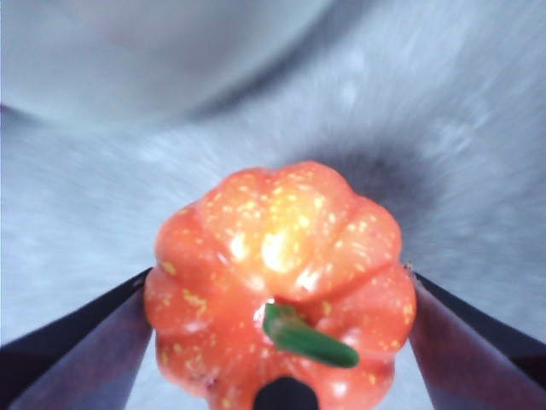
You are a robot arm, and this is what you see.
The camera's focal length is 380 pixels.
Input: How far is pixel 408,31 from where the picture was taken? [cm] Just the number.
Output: 17
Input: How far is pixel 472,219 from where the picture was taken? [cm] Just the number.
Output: 17
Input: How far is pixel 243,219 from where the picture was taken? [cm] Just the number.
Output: 9
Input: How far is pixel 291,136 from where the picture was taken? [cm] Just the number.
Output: 17
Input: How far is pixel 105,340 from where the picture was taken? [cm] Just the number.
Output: 10
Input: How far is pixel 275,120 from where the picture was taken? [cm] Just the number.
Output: 18
